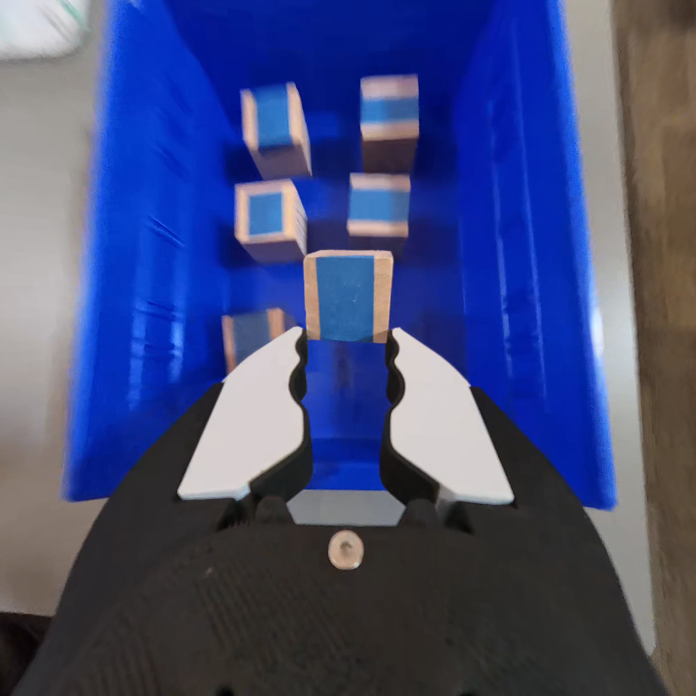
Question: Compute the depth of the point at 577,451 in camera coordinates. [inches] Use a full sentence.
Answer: The estimated depth of the point at 577,451 from the camera is 4.6 inches.

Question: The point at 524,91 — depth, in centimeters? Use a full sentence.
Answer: Seen from the camera, the point at 524,91 lies at a depth of 14.8 centimeters.

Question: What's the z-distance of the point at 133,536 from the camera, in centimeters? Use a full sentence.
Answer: From the lens, the point at 133,536 is about 5.5 centimeters away.

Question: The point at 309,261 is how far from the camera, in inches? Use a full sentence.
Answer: The camera sees the point at 309,261 at a depth of 4.9 inches.

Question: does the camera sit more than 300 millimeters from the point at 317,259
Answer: no

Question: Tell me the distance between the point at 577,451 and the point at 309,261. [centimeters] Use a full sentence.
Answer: A straight line from the point at 577,451 to the point at 309,261 would be 13.4 centimeters long.

